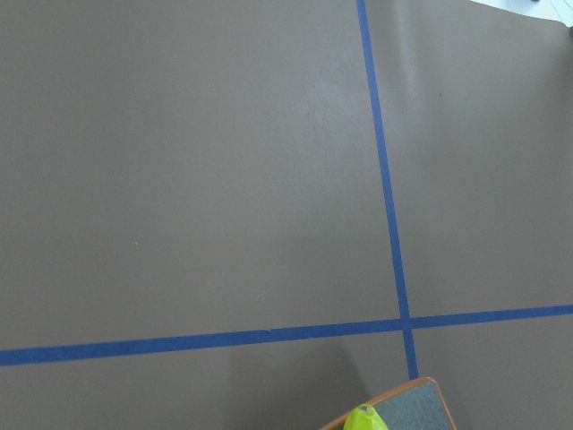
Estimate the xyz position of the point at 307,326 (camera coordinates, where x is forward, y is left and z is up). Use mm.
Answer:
(349, -18, -92)

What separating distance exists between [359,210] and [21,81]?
0.986 feet

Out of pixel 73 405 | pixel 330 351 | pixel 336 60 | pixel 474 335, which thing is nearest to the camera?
pixel 73 405

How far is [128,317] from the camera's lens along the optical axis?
0.30 meters

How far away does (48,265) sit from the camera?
0.29 m

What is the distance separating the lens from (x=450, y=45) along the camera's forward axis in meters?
0.50

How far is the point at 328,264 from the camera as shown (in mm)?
370

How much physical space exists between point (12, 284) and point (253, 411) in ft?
0.64

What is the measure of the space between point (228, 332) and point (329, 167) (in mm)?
178

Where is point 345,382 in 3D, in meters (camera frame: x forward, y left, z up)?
(0.348, -0.049, -0.139)

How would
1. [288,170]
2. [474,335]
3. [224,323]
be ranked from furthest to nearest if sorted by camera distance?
[474,335] > [288,170] > [224,323]

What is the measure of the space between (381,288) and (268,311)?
0.11m

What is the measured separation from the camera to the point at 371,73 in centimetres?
44.6

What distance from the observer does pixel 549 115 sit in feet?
1.76

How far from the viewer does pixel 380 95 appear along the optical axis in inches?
17.45

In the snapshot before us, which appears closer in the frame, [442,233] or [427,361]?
[427,361]

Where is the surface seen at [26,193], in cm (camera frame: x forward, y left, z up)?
(29.9, 18.8, 1.6)

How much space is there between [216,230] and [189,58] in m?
0.16

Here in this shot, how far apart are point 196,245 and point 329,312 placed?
126 millimetres

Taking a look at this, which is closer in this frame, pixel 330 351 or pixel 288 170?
pixel 330 351

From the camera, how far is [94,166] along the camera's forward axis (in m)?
0.32

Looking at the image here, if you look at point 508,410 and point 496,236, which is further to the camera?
point 496,236

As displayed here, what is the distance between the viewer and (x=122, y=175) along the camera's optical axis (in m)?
0.33
